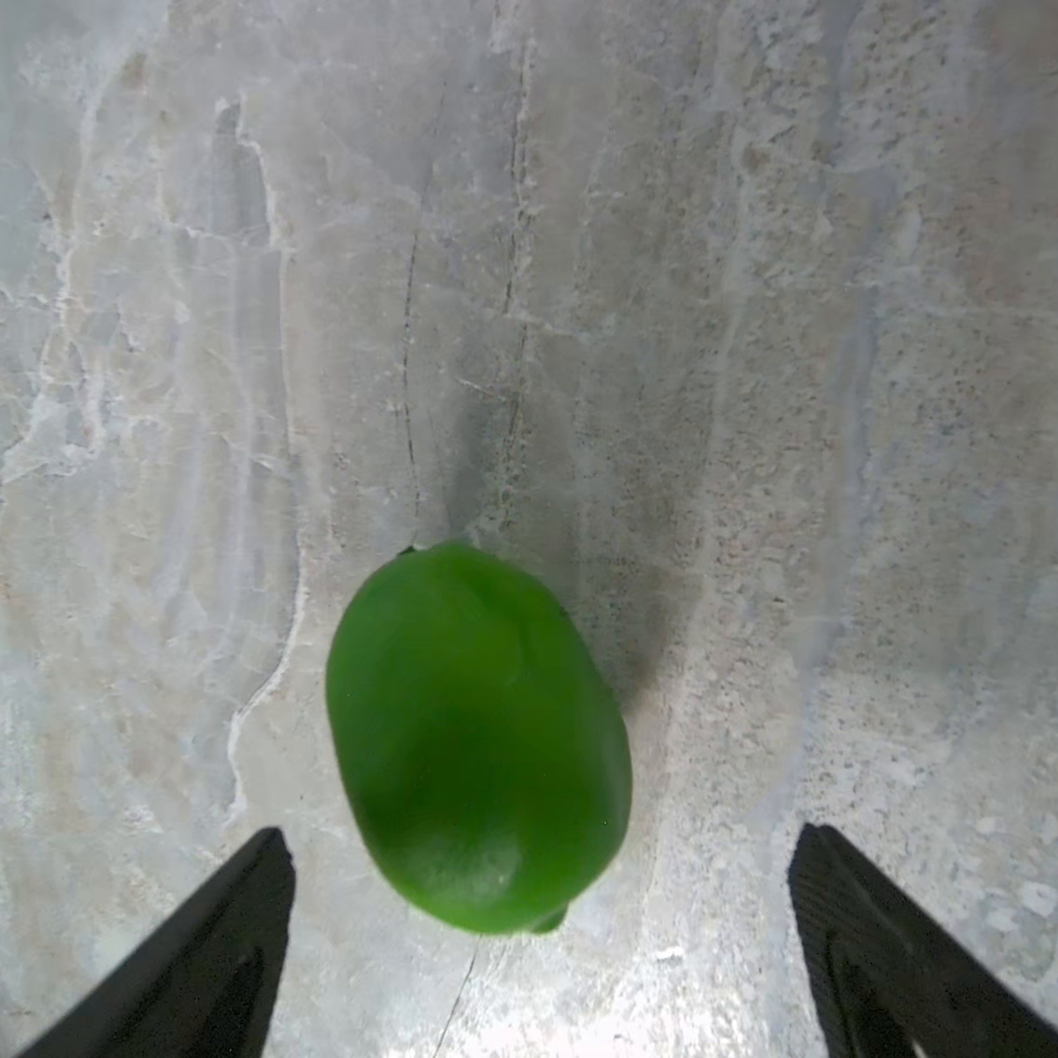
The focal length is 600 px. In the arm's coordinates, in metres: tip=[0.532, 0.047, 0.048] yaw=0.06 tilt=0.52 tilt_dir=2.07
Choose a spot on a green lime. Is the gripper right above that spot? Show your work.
Green lime: at (473, 707)
Spot straight below the gripper: (534, 860)
Error right in the image ≈ -0.009 m
Error up in the image ≈ 0.025 m
Image right, in the arm's axes = (cos(yaw), sin(yaw)) = (cos(0.06), sin(0.06)) = (0.998, 0.060)
Image up, in the arm's axes = (-sin(yaw), cos(yaw)) = (-0.060, 0.998)
Move = error right * image right + error up * image up = -0.009 * (0.998, 0.060) + 0.025 * (-0.060, 0.998) = (-0.010, 0.024) m
Goal = tip + move = (0.532, 0.047) + (-0.010, 0.024) = (0.522, 0.071) m
Distance to move = sqrt((-0.010)^2 + 0.024^2) = 0.026 m
Lined up (within 0.02 m)? 0.026 >= 0.02, so no
